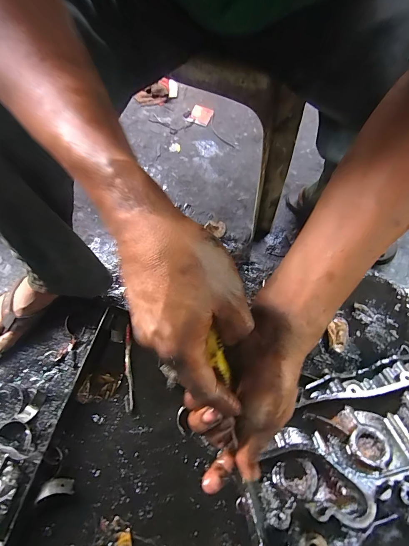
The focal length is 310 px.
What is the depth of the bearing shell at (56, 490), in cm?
54.7
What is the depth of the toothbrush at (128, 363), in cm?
62.5
